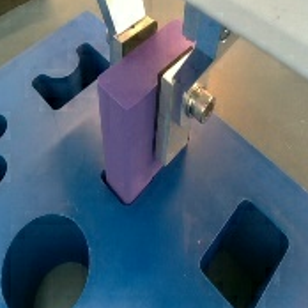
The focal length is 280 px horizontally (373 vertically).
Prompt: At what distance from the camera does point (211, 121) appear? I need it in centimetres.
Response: 18.0 cm

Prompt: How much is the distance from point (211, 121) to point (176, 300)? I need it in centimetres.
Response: 8.9 cm

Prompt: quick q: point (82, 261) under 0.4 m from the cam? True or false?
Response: true

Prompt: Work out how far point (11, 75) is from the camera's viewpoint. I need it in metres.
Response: 0.192 m

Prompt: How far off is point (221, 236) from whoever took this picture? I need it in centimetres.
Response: 15.3 cm

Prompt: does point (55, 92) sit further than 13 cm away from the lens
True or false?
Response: true

